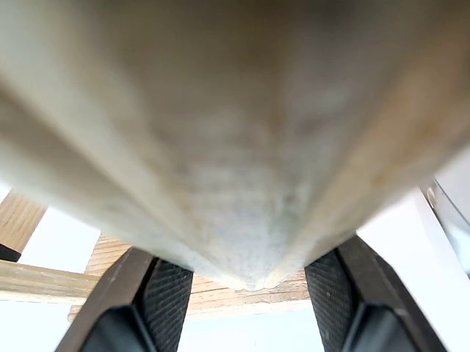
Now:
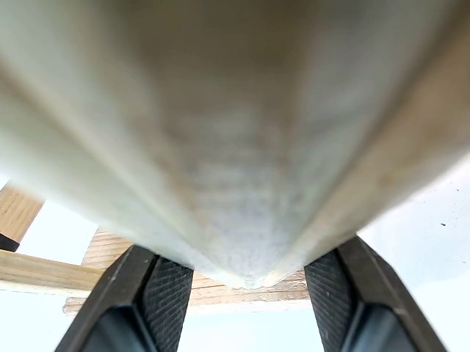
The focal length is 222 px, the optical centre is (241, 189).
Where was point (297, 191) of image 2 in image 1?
moved
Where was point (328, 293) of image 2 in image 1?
on the gripper
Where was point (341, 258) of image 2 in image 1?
on the gripper
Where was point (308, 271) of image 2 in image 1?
on the gripper
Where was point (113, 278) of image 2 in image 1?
on the gripper
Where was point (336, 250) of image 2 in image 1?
on the gripper
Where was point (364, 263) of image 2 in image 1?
on the gripper
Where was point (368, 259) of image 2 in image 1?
on the gripper
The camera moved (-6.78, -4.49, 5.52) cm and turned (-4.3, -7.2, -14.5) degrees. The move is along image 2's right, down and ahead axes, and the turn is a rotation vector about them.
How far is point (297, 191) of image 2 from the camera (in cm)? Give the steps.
In image 1: it moved, so can't triangulate
Estimated depth: about 4.8 cm
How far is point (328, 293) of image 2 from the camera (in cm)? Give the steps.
In image 1: it moves with the camera, so can't triangulate
Estimated depth: about 6.9 cm
